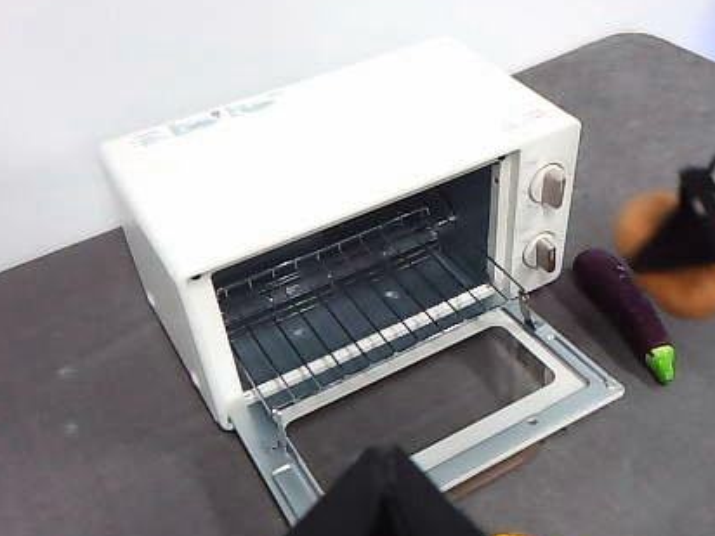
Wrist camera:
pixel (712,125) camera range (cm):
98.9
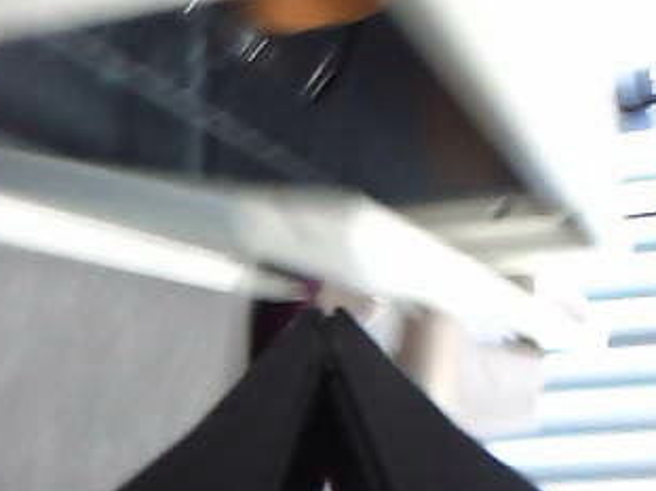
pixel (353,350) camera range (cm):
11.6
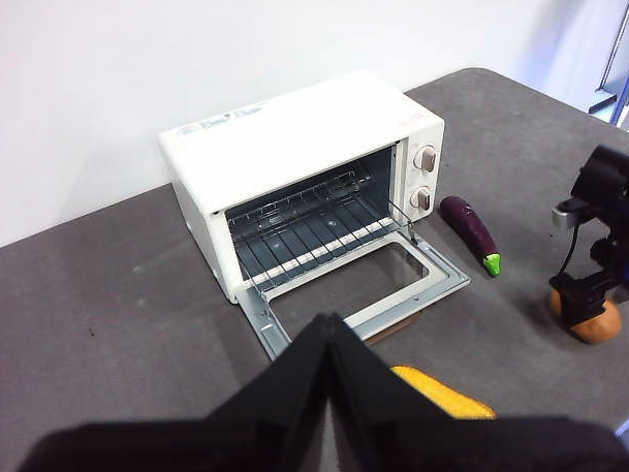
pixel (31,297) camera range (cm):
74.0
